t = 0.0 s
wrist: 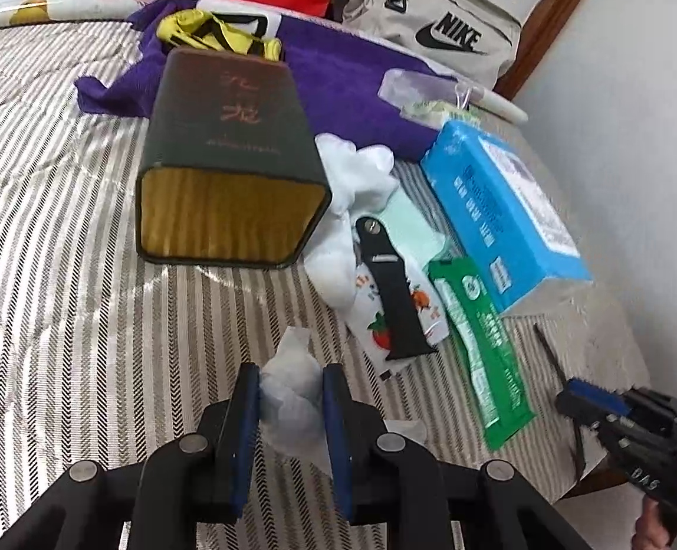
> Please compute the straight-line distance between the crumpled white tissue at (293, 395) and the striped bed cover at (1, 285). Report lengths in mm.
about 146mm
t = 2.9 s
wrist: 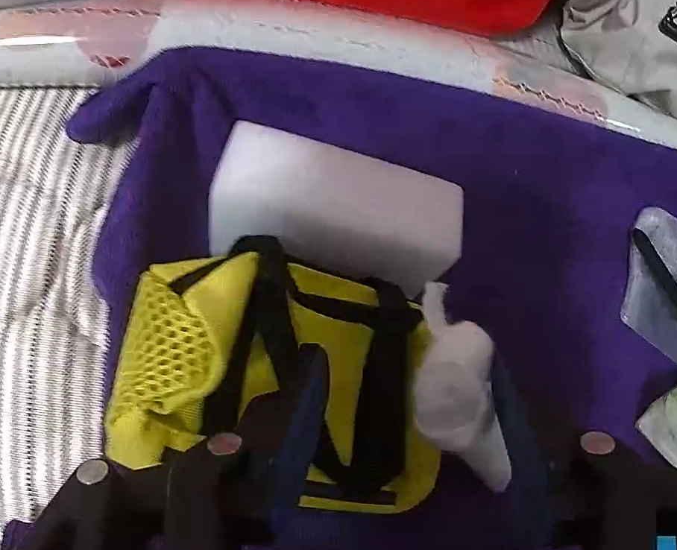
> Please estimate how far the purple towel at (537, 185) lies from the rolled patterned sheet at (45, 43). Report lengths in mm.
about 257mm
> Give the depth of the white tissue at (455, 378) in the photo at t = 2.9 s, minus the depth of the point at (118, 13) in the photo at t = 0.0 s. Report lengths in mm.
-155mm
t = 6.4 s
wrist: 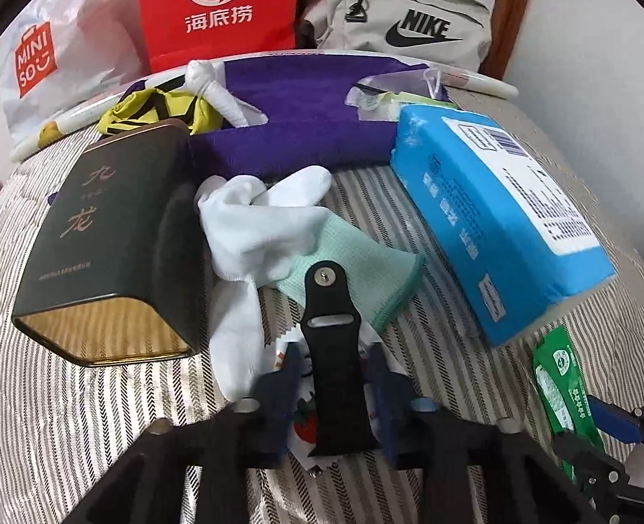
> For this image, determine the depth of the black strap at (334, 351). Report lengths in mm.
about 112mm
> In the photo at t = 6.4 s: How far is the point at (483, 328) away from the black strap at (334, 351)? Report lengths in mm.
about 84mm
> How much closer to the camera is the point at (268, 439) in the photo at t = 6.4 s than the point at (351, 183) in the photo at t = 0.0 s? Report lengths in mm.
126mm
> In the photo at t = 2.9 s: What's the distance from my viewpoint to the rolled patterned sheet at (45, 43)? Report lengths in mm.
about 154mm
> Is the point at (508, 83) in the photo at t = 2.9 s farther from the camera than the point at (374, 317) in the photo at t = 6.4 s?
yes
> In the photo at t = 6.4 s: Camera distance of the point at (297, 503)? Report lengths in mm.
about 89mm
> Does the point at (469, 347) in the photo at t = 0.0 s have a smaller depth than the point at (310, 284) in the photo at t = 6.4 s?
no
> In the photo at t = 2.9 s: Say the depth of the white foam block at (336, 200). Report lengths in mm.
about 137mm
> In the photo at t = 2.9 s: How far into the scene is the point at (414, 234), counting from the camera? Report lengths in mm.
about 141mm
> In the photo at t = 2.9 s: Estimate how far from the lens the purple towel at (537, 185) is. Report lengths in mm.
about 226mm
